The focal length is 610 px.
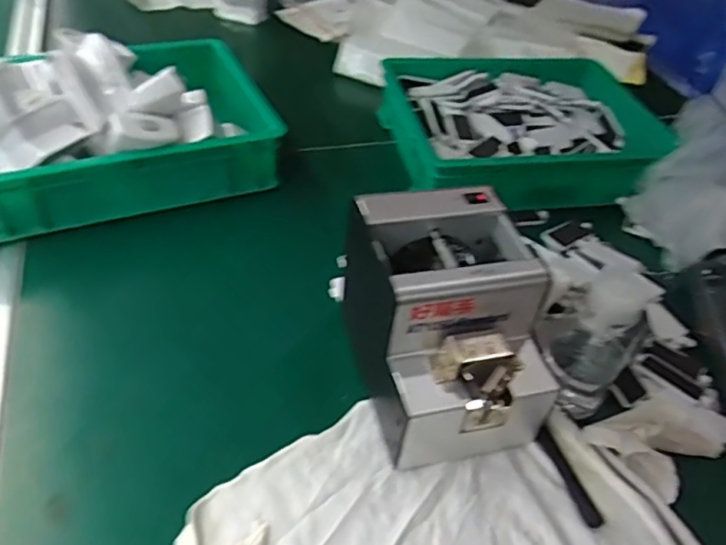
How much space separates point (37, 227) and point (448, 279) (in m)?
0.434

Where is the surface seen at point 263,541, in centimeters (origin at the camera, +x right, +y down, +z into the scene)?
(-7.1, 19.2, 43.8)

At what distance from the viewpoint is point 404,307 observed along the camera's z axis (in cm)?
43.5

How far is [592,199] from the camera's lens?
78.2 centimetres

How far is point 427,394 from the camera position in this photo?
1.478ft

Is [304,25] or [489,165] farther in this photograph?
[304,25]

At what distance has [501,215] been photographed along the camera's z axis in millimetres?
504

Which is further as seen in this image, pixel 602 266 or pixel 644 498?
pixel 602 266

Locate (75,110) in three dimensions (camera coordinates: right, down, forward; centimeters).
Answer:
(-30.1, -16.9, 64.2)

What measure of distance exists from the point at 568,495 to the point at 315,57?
750mm

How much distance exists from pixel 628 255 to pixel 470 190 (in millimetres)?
281

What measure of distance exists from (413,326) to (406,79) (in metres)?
0.490

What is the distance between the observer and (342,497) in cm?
47.1

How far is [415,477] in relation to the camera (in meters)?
0.482

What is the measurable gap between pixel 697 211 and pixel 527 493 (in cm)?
43.3

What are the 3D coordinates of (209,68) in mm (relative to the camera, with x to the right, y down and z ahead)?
(-198, -263, 793)

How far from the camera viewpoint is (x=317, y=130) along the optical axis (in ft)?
3.027

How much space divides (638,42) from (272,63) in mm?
704

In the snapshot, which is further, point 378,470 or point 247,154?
point 247,154

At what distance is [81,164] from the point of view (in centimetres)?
59.8

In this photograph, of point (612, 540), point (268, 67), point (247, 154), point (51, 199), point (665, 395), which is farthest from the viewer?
point (268, 67)

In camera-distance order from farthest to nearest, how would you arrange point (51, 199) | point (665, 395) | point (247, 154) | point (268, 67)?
point (268, 67) → point (247, 154) → point (51, 199) → point (665, 395)

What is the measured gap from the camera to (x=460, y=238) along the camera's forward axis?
1.712ft
